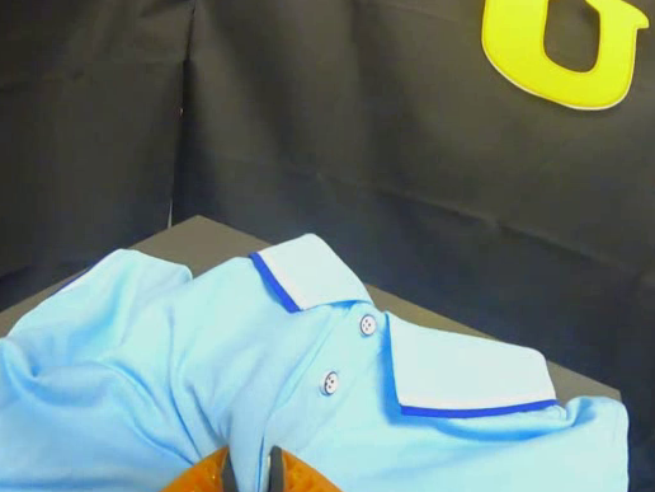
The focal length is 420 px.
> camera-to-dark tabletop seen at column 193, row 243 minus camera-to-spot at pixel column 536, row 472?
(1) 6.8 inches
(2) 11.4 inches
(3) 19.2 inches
1
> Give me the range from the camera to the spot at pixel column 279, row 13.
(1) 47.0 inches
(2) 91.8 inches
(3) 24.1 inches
3
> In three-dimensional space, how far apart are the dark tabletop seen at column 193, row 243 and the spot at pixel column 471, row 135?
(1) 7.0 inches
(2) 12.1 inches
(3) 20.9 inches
3
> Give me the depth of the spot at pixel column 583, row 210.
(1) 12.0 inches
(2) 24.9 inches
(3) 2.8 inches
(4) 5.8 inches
2
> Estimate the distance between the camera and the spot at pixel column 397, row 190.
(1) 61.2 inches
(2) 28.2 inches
2
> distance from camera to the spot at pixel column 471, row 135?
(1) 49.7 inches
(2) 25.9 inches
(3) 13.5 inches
2
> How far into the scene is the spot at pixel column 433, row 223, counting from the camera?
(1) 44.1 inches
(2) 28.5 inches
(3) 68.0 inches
2
